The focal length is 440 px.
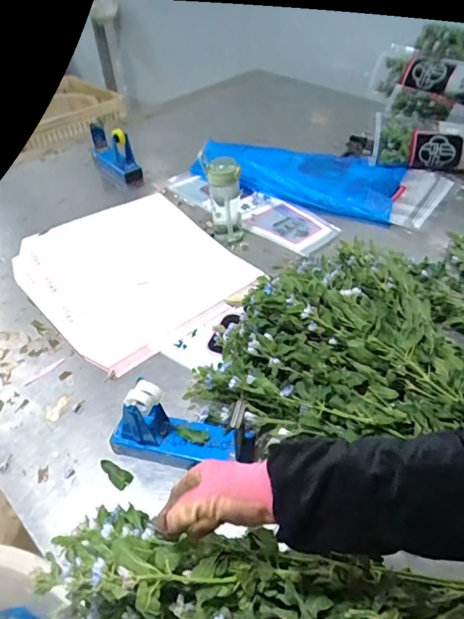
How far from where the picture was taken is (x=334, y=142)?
109.6 cm

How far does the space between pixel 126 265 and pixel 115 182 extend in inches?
14.68

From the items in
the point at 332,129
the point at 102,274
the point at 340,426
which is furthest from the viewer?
the point at 332,129

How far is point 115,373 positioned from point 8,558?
1.088ft

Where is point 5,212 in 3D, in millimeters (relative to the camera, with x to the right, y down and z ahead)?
(-556, -238, 1080)

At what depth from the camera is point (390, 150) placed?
92.2 centimetres

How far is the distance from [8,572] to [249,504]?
53.4cm

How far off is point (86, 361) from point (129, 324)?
10.5cm

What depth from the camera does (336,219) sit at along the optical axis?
927 millimetres

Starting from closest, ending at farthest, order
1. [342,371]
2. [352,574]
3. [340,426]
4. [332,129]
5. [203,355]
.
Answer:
[352,574] < [340,426] < [342,371] < [203,355] < [332,129]

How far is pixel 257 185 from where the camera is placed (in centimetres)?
105.5

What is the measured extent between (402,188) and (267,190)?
0.302 metres

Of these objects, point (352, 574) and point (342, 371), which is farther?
point (342, 371)

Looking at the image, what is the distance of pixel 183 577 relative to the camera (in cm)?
43.3

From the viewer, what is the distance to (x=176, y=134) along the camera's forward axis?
54.86 inches

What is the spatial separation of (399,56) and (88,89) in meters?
2.006

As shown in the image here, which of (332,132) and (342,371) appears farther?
(332,132)

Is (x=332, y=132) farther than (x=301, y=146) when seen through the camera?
No

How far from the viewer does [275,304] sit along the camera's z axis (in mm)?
716

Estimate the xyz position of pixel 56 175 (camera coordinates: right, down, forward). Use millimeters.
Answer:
(-482, -370, 1210)

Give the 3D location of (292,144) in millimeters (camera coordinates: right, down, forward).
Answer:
(170, -461, 1232)

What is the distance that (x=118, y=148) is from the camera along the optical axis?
1.159 meters

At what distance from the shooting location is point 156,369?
0.748 m
